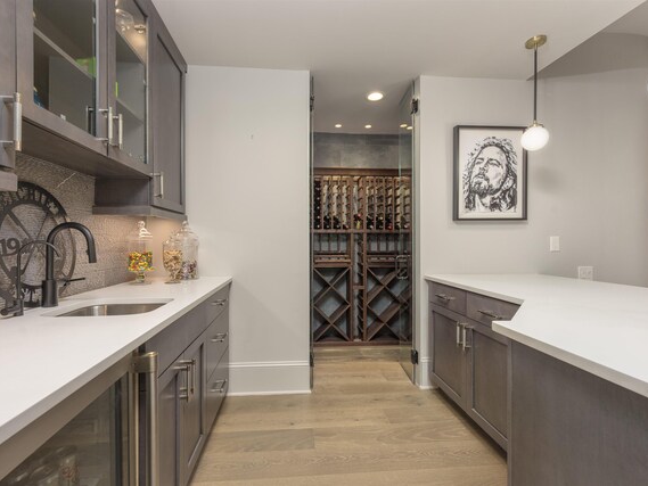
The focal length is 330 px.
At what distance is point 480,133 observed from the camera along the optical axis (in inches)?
101

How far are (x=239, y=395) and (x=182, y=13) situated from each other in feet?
8.02

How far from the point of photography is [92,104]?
1178 mm

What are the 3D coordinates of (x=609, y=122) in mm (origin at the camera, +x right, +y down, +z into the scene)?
(2186, -927, 2627)

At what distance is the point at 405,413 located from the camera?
7.00 feet

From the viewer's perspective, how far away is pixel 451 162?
2.57 meters

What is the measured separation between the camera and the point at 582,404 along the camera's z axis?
801mm

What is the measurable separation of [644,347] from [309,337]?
6.30 feet

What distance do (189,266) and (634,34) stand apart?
12.1ft

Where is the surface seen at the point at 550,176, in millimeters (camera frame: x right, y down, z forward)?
(1748, -512, 2628)

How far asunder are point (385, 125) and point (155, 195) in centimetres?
269

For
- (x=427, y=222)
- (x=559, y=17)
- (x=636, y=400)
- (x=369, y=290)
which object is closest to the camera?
(x=636, y=400)

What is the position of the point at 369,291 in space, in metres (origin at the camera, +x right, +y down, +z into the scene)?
(0.51, 0.56, 3.77)

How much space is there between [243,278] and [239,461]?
115 centimetres

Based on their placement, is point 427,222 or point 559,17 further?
point 427,222

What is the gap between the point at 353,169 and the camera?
379 centimetres

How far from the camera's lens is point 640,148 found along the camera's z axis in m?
2.61

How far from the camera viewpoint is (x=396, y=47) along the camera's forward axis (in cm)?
214

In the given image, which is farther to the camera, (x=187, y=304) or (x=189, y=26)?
(x=189, y=26)

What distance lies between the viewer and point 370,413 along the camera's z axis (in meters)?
2.12

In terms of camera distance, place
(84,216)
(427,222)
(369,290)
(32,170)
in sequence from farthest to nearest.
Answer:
(369,290) → (427,222) → (84,216) → (32,170)

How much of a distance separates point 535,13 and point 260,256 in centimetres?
220

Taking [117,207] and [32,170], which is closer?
[32,170]
